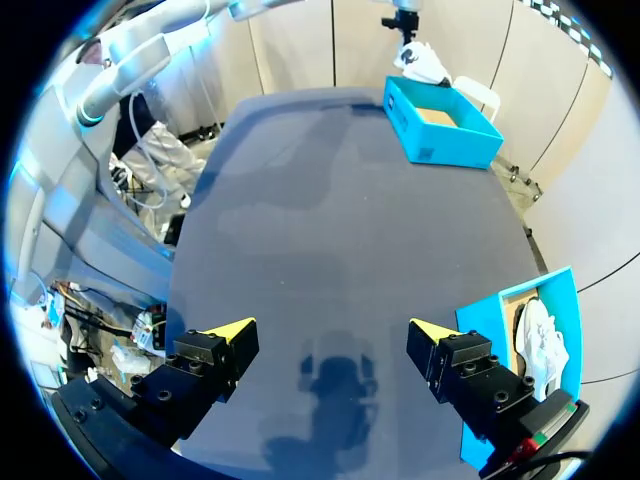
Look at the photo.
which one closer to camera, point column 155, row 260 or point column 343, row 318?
point column 343, row 318

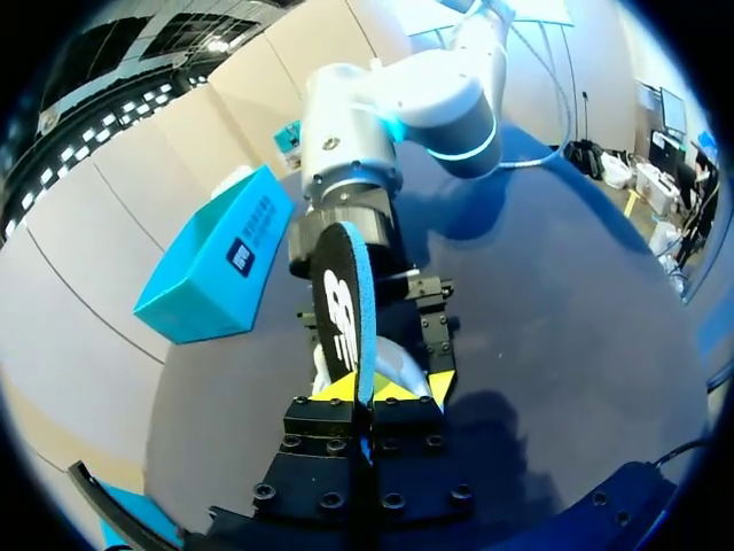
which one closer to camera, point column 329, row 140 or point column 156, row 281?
point column 329, row 140

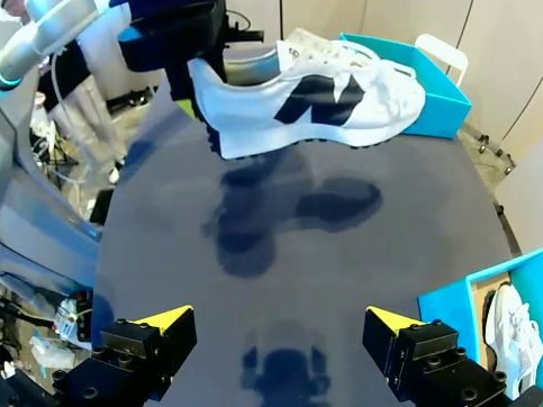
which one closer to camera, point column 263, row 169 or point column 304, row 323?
point column 304, row 323

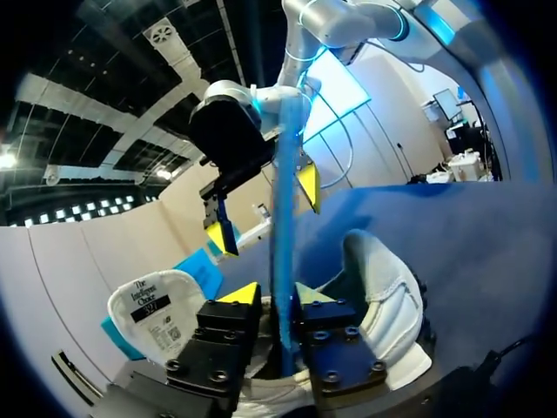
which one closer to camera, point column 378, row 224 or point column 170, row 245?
point column 378, row 224

